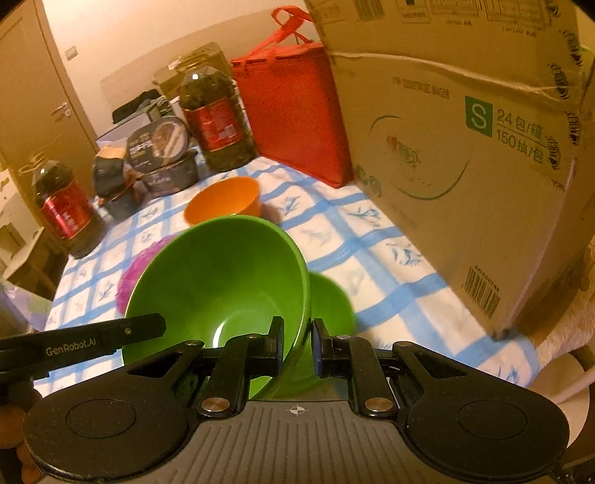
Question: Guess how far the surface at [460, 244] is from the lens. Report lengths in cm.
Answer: Close to 28.2 cm.

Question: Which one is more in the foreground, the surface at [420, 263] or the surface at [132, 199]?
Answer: The nearer one is the surface at [420, 263].

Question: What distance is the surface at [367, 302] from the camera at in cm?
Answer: 36.3 cm.

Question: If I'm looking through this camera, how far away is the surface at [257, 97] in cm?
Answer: Estimated at 57.0 cm.

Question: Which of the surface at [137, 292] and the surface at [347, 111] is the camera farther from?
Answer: It would be the surface at [347, 111].

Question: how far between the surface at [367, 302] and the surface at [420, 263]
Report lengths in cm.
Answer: About 10.4 cm, straight-line.

